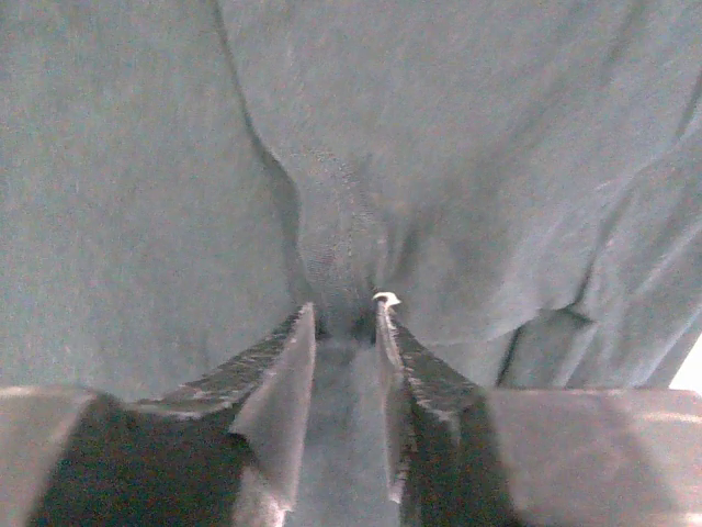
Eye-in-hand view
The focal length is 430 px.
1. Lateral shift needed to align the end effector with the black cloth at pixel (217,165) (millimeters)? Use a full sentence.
Taken left-right from the claw, the black cloth at pixel (217,165) is located 45 millimeters left.
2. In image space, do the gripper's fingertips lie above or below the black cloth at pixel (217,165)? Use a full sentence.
The gripper's fingertips appear below the black cloth at pixel (217,165) in the photo.
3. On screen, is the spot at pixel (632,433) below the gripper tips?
Yes.
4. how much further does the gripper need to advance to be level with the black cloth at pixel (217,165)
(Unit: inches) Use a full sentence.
In the pointing direction, the distance still to close between the jaws and the black cloth at pixel (217,165) is 1.6 inches.
